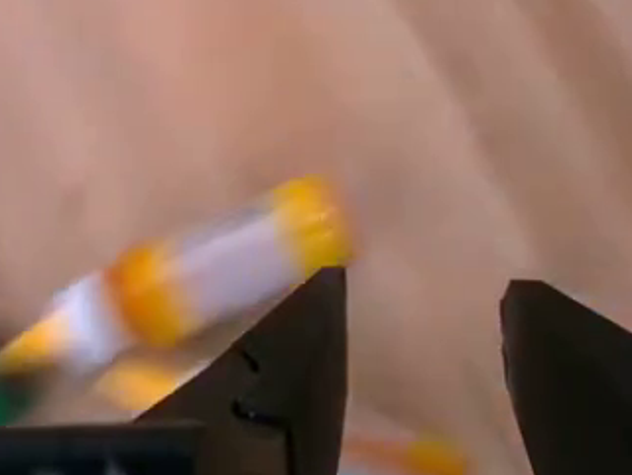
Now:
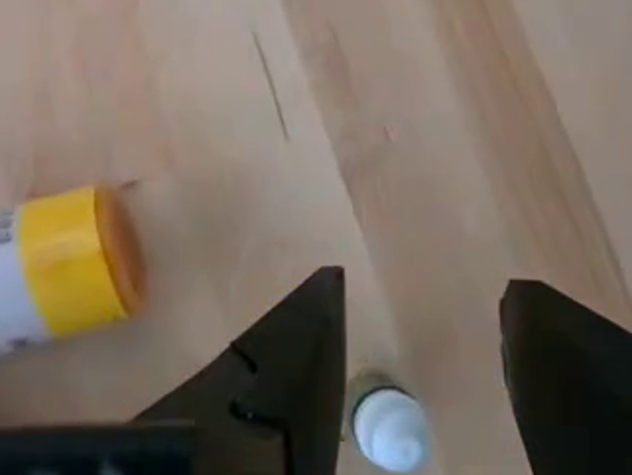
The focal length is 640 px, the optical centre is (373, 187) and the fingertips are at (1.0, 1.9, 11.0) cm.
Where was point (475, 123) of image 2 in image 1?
[575, 96]
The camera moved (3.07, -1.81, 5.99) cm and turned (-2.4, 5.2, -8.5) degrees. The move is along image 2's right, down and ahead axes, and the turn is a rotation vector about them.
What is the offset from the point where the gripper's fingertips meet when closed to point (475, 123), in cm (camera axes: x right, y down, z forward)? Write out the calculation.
Same point in image 1: (575, 96)
Lens distortion: small
With the camera's turn undone = (575, 96) rotated by (2.4, -5.2, 8.5) degrees = (527, 97)
Parallax in x = 527 - 475 = 52 px
Pixels from centre = 527 - 373 = 154 px
Depth = (focal length * move right - pixels from centre * move ahead) / parallax = (640 * 3.07 - 154 * 5.99) / 52 = (1964.8 - 922.46) / 52 = 1042.34 / 52 = 20.0 cm
Right of the camera = (x - centre x) * depth / focal length = (475 - 373) * 20.0 / 640 = 3.2 cm
Down from the camera = (y - centre y) * depth / focal length = (123 - 187) * 20.0 / 640 = -2.0 cm
Offset = (right, down, depth) - fingertips = (3.2, -2.0, 20.0) - (1.0, 1.9, 11.0) = (2.2, -3.9, 9.0) cm
If I closed now, would that point be between the fingertips? no
